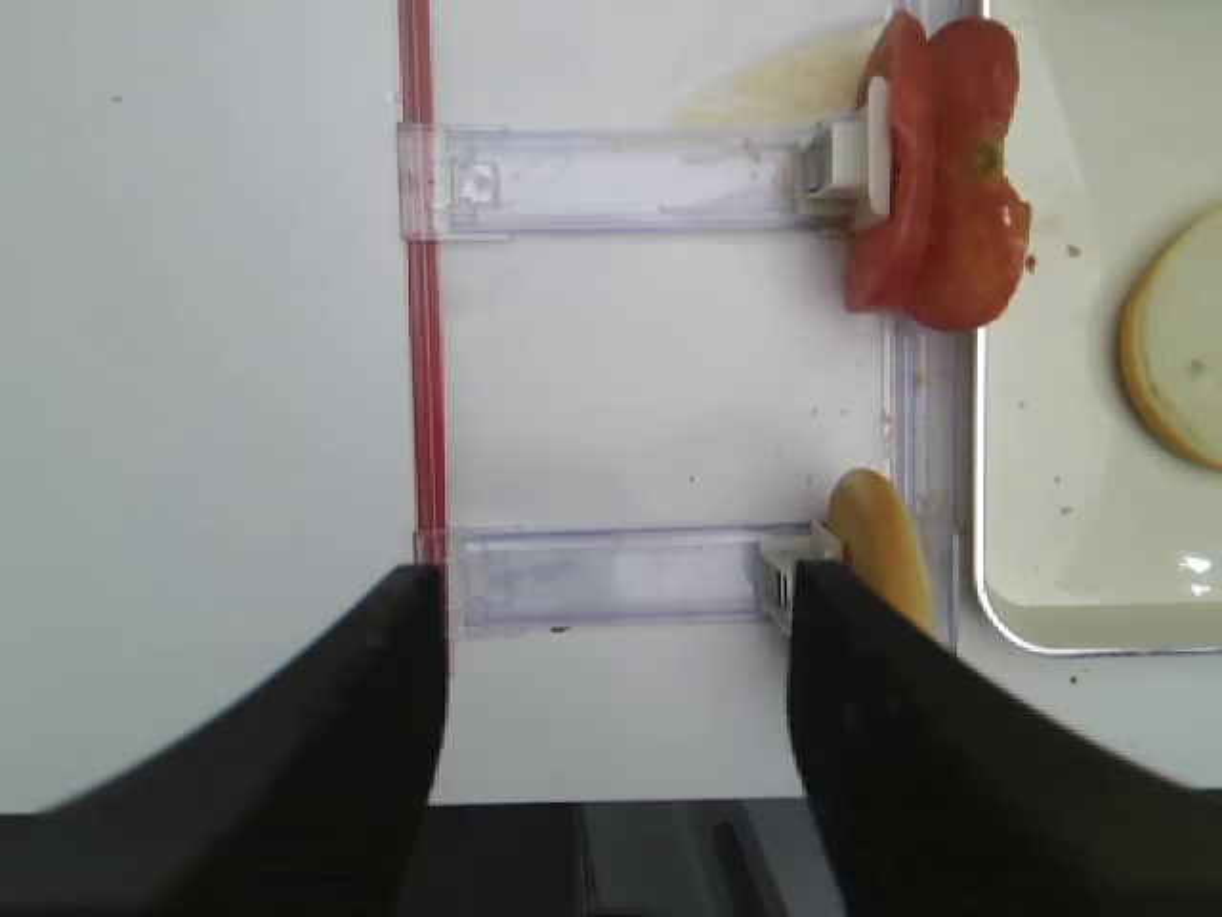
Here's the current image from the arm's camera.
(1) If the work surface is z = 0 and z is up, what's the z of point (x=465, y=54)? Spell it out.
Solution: Zero centimetres
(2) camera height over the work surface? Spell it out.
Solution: Thirty-three centimetres
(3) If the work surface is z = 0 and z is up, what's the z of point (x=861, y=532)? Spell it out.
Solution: Seven centimetres
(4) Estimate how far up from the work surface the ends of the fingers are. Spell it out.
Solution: Twenty-one centimetres
